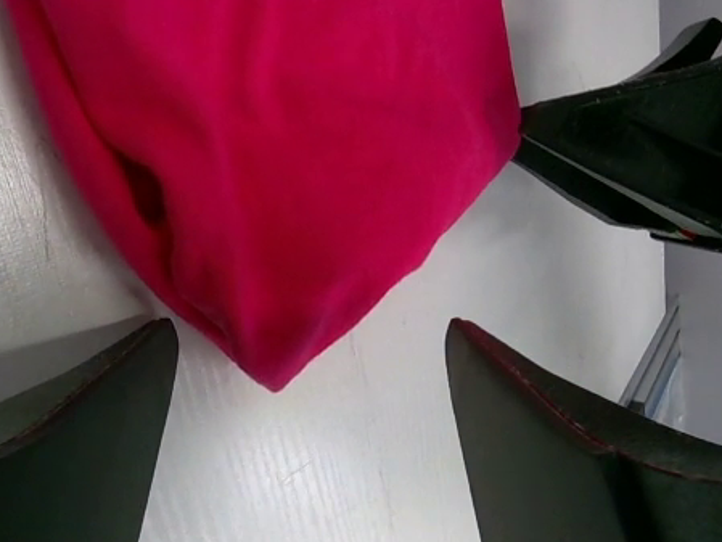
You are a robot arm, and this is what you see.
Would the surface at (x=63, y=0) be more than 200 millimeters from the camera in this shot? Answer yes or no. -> no
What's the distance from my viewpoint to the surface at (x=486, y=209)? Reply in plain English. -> 292 millimeters.
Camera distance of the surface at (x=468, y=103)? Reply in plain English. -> Close to 224 millimeters.
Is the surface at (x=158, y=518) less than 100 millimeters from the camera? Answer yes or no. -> no
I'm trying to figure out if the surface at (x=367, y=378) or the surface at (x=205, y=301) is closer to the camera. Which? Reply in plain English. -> The surface at (x=205, y=301) is the nearer one.
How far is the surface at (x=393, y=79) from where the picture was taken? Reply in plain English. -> The depth is 193 millimeters.
